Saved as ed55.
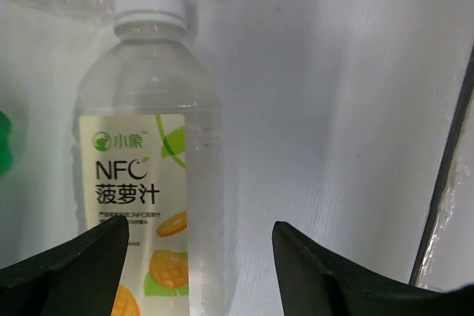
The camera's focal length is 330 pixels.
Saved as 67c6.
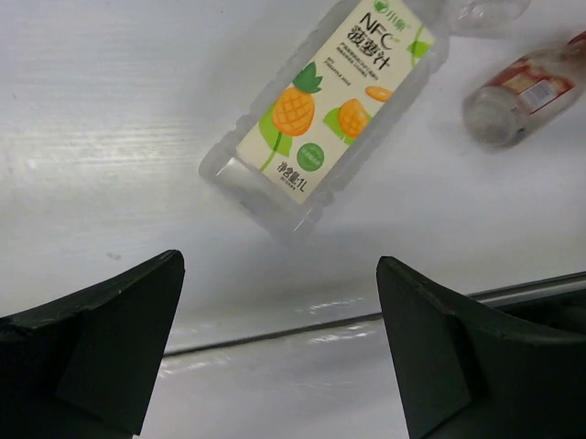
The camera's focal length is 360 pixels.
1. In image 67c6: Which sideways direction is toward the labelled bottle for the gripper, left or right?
right
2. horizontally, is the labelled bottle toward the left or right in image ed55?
left
